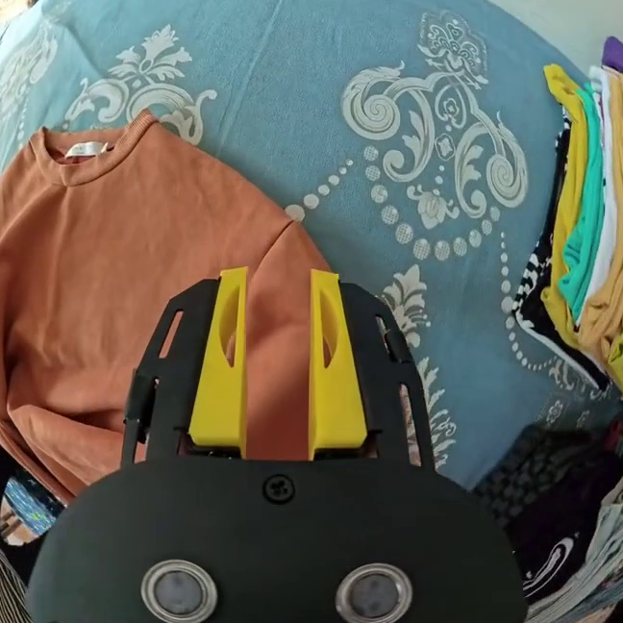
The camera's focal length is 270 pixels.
**Question:** How far off is the spot at pixel (95, 404) from whoever took this picture?
**Answer:** That's 32.3 cm.

**Question:** How far off is the spot at pixel (440, 450) from whoever took this picture?
**Answer:** That's 36.1 cm.

**Question:** How far off is the spot at pixel (111, 162) from whoever took this picture?
**Answer:** That's 26.4 cm.

**Question:** How far off is the spot at pixel (483, 332) from whoever took this picture?
**Answer:** That's 33.4 cm.

**Question:** How far off is the spot at pixel (254, 223) from whoever took this picture?
**Answer:** That's 28.9 cm.

**Question:** How far off is the spot at pixel (100, 124) from whoever took this picture?
**Answer:** That's 26.6 cm.

